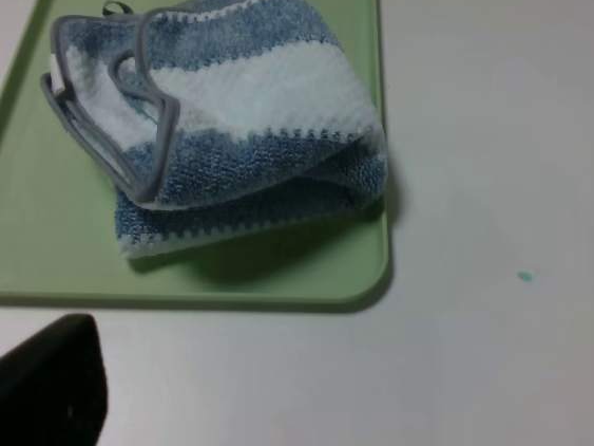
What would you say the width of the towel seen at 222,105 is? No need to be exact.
162 millimetres
